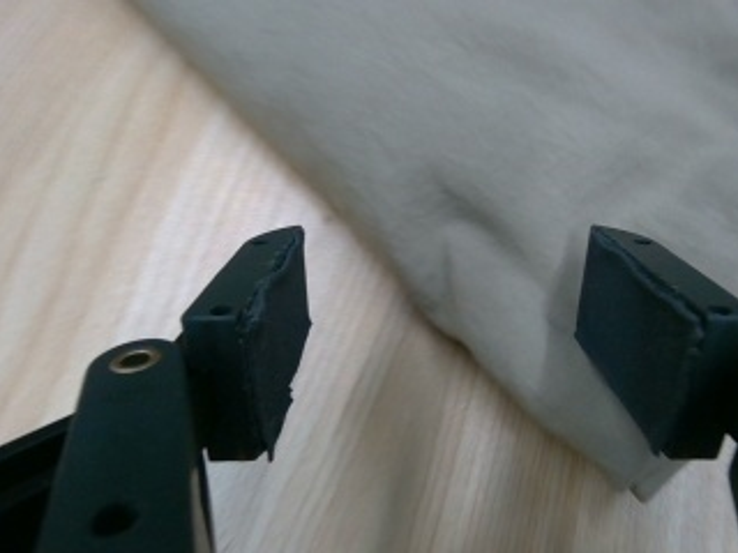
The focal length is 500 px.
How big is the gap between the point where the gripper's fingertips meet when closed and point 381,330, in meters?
0.026

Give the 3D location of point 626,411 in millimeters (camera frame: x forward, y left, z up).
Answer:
(93, -50, -26)

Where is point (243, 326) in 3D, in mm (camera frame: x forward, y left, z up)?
(74, 18, -7)

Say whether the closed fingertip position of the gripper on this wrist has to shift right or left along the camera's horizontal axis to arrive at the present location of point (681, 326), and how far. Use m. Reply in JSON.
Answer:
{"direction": "right", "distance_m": 0.027}

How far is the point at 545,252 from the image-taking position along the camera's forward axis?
0.118m

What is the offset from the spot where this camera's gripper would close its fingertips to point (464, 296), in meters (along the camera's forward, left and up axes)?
(0.002, -0.003, -0.002)

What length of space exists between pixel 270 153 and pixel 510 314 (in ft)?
0.299

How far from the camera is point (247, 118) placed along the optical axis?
6.47 inches

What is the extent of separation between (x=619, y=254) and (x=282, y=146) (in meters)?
0.106

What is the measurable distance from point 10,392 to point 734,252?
181 millimetres

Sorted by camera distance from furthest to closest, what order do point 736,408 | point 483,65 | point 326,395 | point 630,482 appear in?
point 483,65 > point 326,395 > point 630,482 > point 736,408

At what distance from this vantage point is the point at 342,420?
11.9 centimetres

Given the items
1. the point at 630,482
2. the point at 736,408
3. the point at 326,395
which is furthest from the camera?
the point at 326,395

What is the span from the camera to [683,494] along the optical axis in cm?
10.2

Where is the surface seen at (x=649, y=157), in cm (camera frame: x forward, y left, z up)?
(12.9, -7.6, 3.2)

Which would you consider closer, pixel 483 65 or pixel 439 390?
pixel 439 390

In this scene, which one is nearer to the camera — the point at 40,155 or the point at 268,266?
the point at 268,266

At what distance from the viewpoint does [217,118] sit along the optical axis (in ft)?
0.547

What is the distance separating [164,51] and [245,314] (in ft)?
0.492

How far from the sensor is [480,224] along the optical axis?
126 mm

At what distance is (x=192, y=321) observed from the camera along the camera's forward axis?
0.242 feet

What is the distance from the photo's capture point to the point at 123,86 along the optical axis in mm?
179

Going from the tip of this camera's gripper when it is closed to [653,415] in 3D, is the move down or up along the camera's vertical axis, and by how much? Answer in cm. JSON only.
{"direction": "down", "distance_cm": 2.1}

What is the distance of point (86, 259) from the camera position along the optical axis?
0.149 m

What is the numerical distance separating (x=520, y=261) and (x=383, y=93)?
71 millimetres

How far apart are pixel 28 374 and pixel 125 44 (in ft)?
0.401

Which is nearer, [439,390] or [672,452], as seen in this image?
[672,452]
